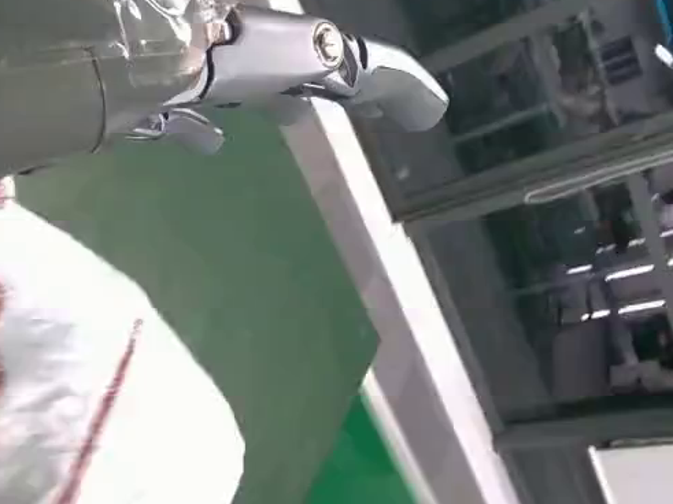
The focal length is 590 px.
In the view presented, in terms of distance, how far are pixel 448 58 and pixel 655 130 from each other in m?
0.83

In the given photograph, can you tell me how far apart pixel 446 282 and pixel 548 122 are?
864mm

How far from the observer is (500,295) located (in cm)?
283.9

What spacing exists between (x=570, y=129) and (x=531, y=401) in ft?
4.46

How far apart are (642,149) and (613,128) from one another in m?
0.14

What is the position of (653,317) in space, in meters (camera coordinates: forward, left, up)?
(2.632, -1.358, -0.284)

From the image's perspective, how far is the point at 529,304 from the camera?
281.0 cm

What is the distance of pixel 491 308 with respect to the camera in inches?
113.31

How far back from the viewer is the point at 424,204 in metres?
2.76

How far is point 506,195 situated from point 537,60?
55.1cm

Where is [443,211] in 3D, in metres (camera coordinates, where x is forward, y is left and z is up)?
(2.727, -0.478, 0.182)

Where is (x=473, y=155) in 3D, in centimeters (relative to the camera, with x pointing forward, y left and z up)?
(261.3, -58.7, 41.7)

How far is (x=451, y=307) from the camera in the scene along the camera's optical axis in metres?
2.91

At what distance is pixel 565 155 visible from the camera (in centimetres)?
247.9

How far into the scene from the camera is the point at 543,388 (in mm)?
2951

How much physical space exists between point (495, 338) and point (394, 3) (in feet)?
5.31

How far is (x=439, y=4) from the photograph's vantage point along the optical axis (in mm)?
2429

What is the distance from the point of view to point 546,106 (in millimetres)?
2441
